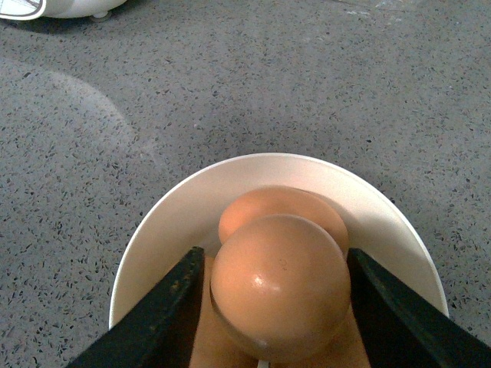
> Jaw opening for the egg at (280, 281) (centimeters)?
Approximately 3.8 centimeters.
> Using depth, how far is the white bowl at (182, 218) from the egg at (280, 281) (centimeters)?
Close to 6.1 centimeters.
